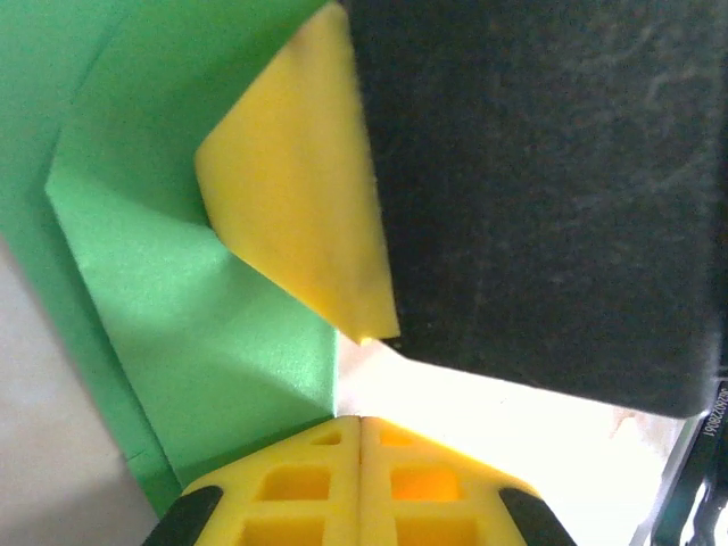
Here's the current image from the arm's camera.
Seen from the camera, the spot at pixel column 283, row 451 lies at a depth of eight centimetres.
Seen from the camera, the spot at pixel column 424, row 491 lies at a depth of seven centimetres.
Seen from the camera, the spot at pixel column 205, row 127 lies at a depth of seven centimetres.
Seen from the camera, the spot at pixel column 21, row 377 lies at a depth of six centimetres.
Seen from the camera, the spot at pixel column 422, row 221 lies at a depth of four centimetres.
